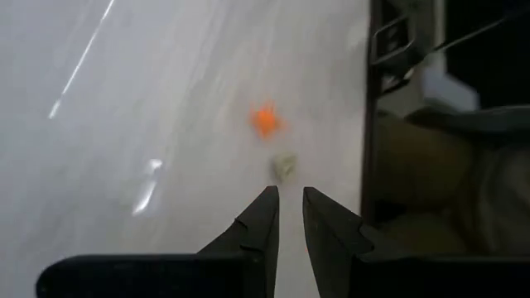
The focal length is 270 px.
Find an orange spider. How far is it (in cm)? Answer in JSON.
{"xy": [266, 121], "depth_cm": 21.0}
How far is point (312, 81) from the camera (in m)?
0.247
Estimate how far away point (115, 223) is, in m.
0.147
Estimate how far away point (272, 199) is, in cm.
9.1
